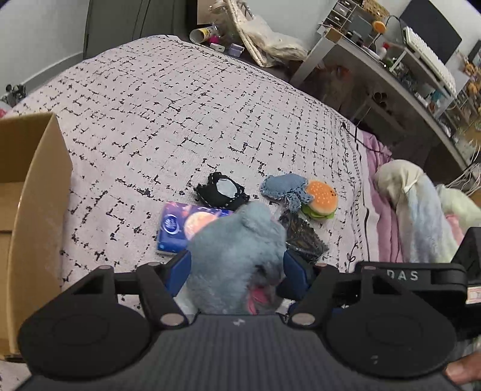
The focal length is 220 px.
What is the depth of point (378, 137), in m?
0.956
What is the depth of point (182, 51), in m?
0.488
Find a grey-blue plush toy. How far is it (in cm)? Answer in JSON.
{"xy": [288, 186], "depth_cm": 27.6}
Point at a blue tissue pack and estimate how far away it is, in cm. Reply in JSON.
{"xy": [181, 220], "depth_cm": 20.8}
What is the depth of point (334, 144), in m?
0.445
